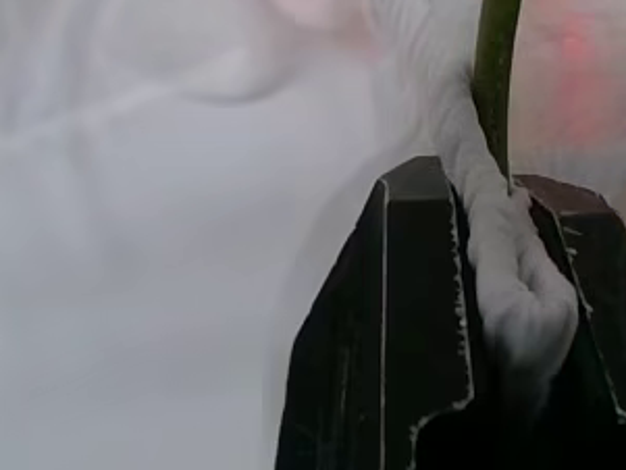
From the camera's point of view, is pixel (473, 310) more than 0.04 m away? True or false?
true
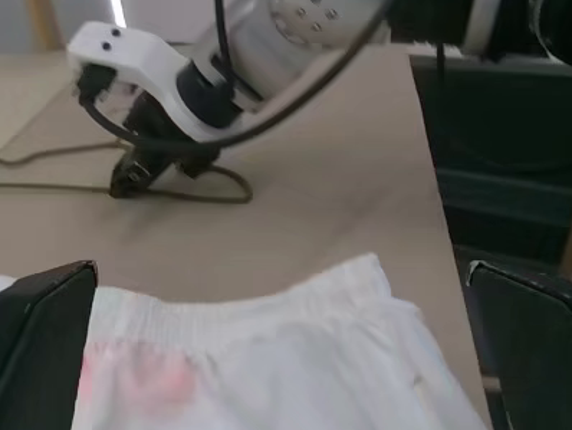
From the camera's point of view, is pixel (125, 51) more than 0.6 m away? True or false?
false
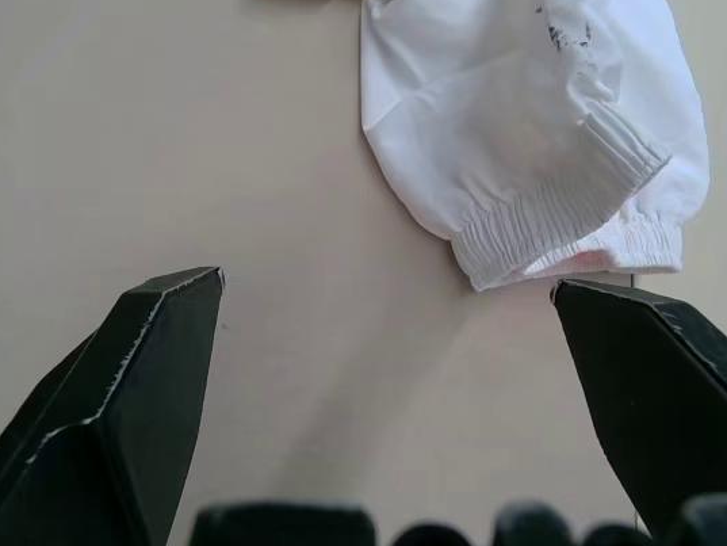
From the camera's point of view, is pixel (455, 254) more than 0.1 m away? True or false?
true
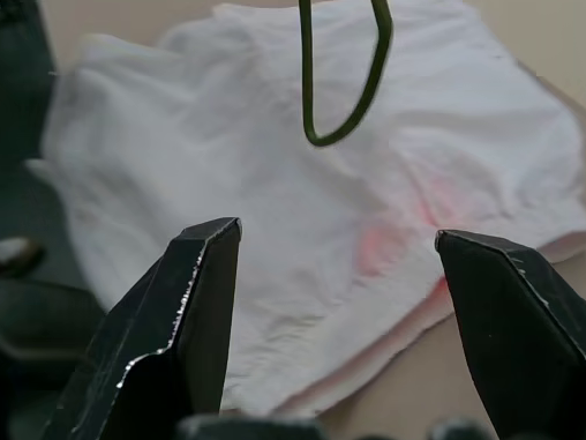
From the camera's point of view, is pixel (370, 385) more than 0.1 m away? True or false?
true
